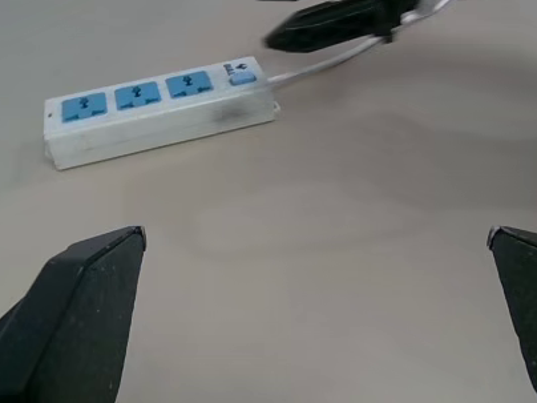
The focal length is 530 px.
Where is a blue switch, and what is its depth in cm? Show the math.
Location: (189, 84)
Edges: (169, 89), (209, 80)
Apparent size = sqrt((209 - 169)^2 + (89 - 80)^2) = 41 px
Physical size: about 3.1 cm
Depth = focal length * physical size / apparent size = 530 * 3.1 / 41 = 40.1 cm
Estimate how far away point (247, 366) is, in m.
0.26
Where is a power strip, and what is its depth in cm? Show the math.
Location: (148, 113)
Edges: (44, 136), (268, 87)
Apparent size = sqrt((268 - 44)^2 + (136 - 87)^2) = 229 px
Physical size: about 16.7 cm
Depth = focal length * physical size / apparent size = 530 * 16.7 / 229 = 38.7 cm
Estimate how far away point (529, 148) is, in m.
0.37
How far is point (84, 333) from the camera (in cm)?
7.2
